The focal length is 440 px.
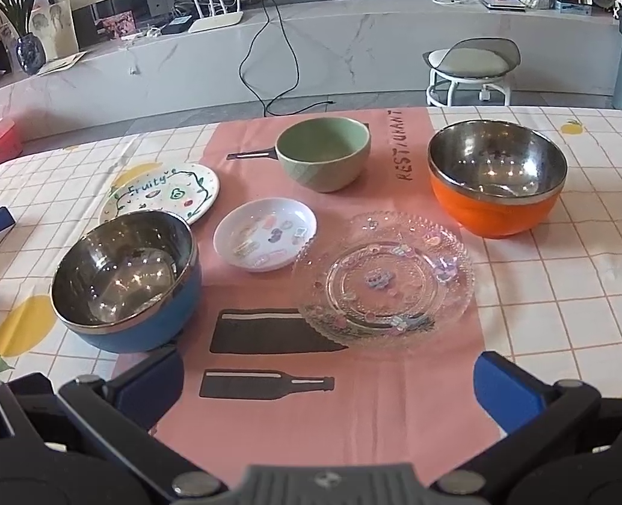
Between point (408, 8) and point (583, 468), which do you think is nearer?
point (583, 468)

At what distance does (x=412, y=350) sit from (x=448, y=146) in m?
0.195

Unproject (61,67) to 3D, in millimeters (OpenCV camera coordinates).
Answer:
(-1018, -741, 1517)

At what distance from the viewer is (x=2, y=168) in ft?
2.217

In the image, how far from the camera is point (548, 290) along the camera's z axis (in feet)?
1.097

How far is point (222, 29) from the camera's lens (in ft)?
4.594

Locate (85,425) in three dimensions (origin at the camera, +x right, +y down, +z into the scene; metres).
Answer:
(-0.042, 0.032, 0.071)

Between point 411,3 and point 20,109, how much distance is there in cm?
168.4

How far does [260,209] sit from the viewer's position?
44.7cm

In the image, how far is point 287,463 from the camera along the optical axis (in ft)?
0.880

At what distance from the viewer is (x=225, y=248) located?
16.32 inches

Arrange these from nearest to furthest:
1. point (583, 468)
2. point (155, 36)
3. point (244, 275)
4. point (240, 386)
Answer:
point (583, 468)
point (240, 386)
point (244, 275)
point (155, 36)

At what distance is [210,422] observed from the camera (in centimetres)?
29.4

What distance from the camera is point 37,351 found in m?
0.359

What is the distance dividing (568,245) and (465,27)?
4.039 ft

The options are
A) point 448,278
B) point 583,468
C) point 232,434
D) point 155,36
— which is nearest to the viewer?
point 583,468

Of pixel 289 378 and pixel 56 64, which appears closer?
pixel 289 378

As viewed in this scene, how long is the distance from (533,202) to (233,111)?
1.391m

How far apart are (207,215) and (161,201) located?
0.218 feet

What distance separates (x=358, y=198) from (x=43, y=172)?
0.503m

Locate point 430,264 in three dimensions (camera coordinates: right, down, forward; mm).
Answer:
(100, 10, 370)

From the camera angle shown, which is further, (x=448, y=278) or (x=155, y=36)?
(x=155, y=36)

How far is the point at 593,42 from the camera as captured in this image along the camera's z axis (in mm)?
1240
